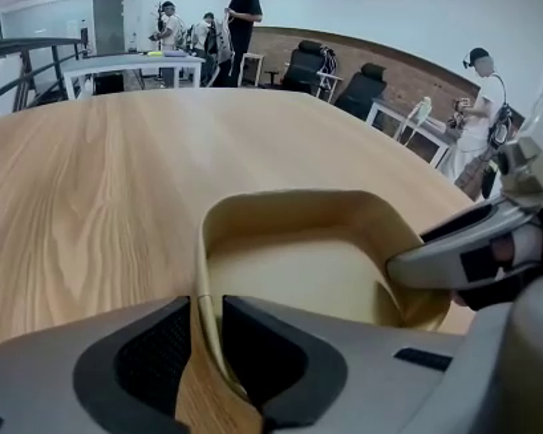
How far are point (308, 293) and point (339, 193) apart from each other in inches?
3.44

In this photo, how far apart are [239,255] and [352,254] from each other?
0.10m

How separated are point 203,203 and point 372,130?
0.66 m

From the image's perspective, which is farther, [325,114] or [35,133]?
[325,114]

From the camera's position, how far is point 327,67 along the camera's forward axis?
2.81 meters

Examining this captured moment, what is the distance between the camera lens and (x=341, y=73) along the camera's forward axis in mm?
2807

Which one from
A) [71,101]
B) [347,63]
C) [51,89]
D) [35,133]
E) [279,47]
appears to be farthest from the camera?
[279,47]

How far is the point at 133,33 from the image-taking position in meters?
2.97

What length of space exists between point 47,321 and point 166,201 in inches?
5.91

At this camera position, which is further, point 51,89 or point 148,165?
point 51,89

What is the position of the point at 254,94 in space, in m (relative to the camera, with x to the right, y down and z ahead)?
(-0.037, -0.395, 0.587)

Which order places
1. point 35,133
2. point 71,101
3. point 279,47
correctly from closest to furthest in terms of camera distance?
point 35,133 < point 71,101 < point 279,47

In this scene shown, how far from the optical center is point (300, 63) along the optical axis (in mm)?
2316

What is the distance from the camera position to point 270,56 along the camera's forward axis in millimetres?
3606

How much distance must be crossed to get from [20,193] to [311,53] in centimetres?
311.0

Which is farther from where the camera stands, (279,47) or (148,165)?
(279,47)

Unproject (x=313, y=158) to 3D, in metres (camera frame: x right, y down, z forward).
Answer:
(0.076, -0.099, 0.347)

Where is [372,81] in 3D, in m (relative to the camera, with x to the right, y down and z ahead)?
(1.253, -1.483, 2.035)

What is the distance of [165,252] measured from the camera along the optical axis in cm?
14.6

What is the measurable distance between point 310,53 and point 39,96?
2.97 metres

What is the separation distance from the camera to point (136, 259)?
0.13 m

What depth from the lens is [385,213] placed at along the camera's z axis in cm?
19.2

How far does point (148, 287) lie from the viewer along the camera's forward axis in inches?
4.82
